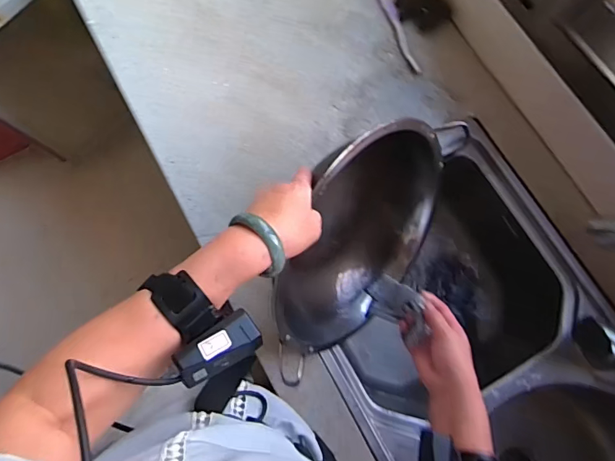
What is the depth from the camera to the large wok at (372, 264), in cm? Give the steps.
Edges: (356, 139), (296, 386)
True span across the view ≈ 37.9 cm
Apparent span = √((356 − 296)² + (386 − 139)²) = 254 px
Focal length ≈ 440 px
Depth = focal length × true span ÷ apparent span = 440 × 37.9 ÷ 254 = 65.7 cm
